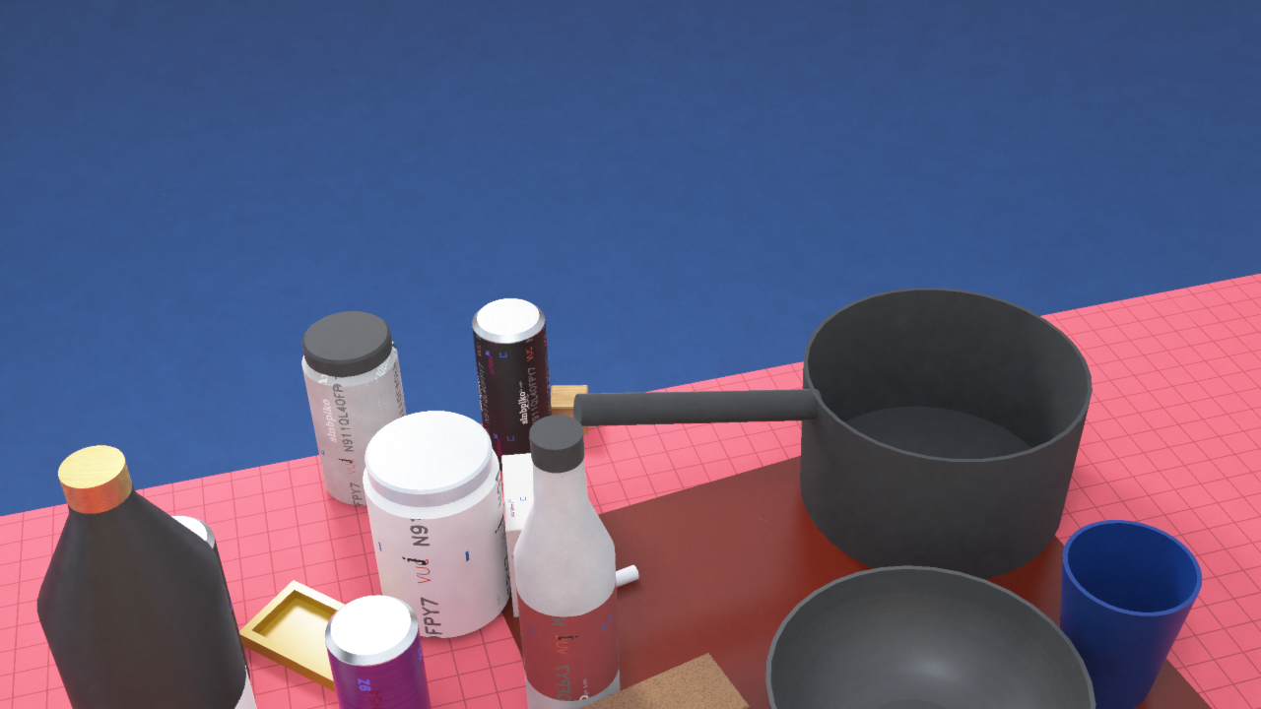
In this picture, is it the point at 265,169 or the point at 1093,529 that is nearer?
the point at 1093,529

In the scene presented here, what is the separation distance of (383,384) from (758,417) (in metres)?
0.27

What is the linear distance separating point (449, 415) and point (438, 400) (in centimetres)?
152.9

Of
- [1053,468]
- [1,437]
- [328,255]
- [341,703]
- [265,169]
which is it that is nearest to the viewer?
[341,703]

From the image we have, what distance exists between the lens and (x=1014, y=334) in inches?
44.54

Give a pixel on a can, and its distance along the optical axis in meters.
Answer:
(511, 372), 1.091 meters

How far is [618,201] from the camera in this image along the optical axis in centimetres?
300.8

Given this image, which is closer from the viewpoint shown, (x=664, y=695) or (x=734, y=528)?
(x=664, y=695)

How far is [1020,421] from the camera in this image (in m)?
1.16

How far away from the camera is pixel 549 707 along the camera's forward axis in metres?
0.94

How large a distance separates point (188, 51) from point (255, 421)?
1.46 meters

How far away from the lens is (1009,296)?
2.72 meters

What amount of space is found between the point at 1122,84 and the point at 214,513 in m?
2.74

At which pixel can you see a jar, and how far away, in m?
(438, 521), 0.951 m

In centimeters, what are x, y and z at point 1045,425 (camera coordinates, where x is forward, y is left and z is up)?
(113.5, -31.3, -5.4)

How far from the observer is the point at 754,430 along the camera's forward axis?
1.19m

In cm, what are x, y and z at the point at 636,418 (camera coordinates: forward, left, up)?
(100.4, -0.4, -4.3)

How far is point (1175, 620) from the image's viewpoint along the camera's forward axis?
2.958 ft

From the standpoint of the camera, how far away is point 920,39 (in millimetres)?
3560
